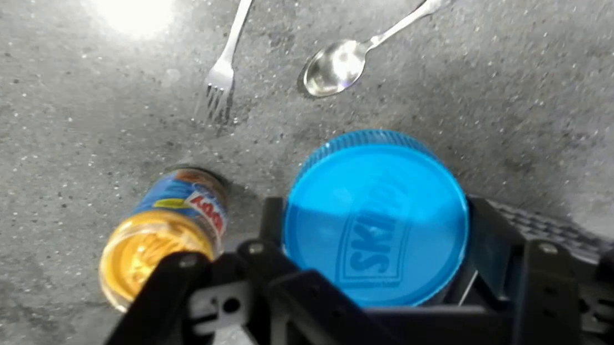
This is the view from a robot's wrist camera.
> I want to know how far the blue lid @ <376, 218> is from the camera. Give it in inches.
6.1 in.
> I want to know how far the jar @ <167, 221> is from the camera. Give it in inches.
10.3 in.
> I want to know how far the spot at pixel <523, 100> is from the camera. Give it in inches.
14.5 in.
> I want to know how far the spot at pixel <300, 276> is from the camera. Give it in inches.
3.9 in.
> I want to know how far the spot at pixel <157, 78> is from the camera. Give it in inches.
13.5 in.
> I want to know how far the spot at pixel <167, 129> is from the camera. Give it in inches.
14.1 in.
